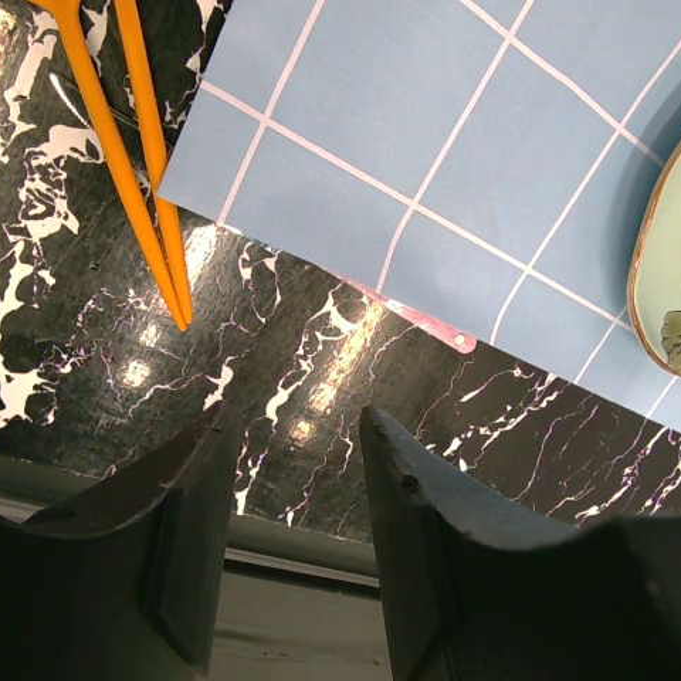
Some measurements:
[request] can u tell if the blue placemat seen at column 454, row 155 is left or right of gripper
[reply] I'm going with right.
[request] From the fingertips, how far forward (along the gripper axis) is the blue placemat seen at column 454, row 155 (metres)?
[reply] Looks like 0.155m.
